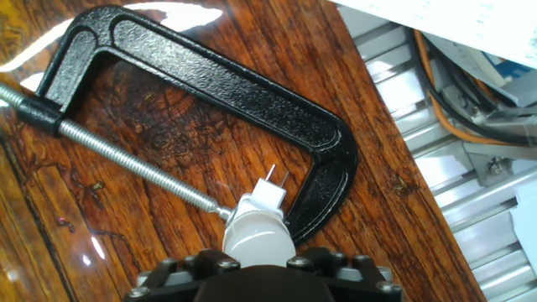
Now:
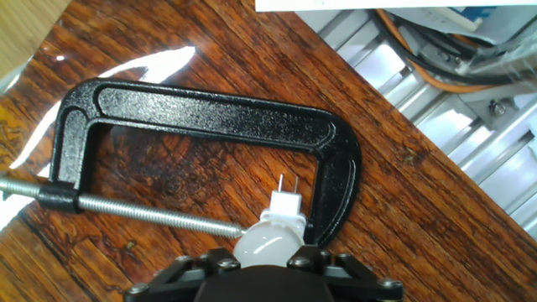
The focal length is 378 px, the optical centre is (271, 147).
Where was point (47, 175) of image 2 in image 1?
[34, 88]
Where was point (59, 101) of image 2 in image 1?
[72, 16]
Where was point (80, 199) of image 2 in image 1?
[63, 123]
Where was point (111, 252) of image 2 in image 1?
[75, 187]
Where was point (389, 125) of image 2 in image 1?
[390, 150]
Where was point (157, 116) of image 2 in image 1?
[169, 65]
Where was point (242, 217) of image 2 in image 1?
[220, 194]
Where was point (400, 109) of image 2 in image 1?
[405, 139]
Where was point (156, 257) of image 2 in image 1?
[120, 206]
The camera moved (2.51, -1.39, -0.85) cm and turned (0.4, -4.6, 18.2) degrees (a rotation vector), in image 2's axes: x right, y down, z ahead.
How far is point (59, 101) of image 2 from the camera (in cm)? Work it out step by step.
In image 1: (72, 16)
Lens distortion: small
Without the rotation = (72, 16) rotated by (-0.4, 4.6, -18.2) degrees = (80, 85)
Parallax in x = 80 - 59 = 21 px
Pixels from centre = 80 - 271 = -191 px
Depth = (focal length × move right - pixels from centre × move ahead) / parallax = (378 × 2.51 - (-191) × (-0.85)) / 21 = (948.78 - 162.35) / 21 = 786.43 / 21 = 37.4 cm
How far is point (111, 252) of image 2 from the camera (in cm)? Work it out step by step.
In image 1: (75, 187)
Lens distortion: small
Without the rotation = (75, 187) rotated by (-0.4, 4.6, -18.2) degrees = (133, 241)
Parallax in x = 133 - 111 = 22 px
Pixels from centre = 133 - 271 = -138 px
Depth = (focal length × move right - pixels from centre × move ahead) / parallax = (378 × 2.51 - (-138) × (-0.85)) / 22 = (948.78 - 117.3) / 22 = 831.48 / 22 = 37.8 cm
